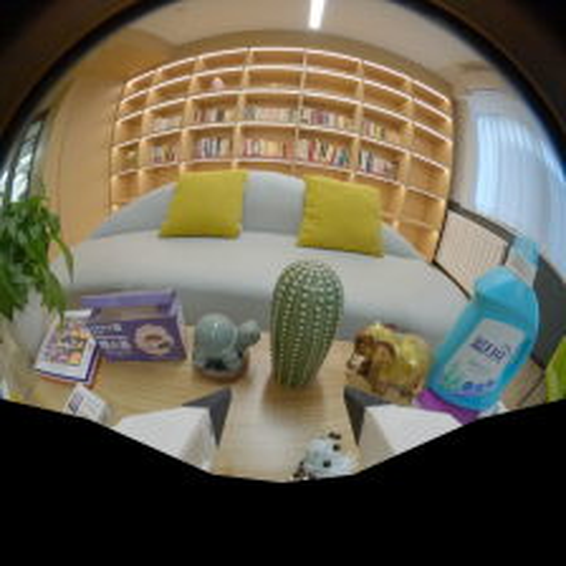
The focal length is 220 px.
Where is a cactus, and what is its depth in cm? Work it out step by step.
Pixel: (307, 304)
Endpoints: (271, 324), (337, 324)
Size in the image = 337 − 271 = 66 px
Actual size ≈ 7.4 cm
Depth = focal length × actual size / size in the image = 220 × 7.4 / 66 = 24.7 cm
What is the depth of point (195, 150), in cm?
197.8
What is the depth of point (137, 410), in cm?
21.6
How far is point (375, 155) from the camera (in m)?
1.92
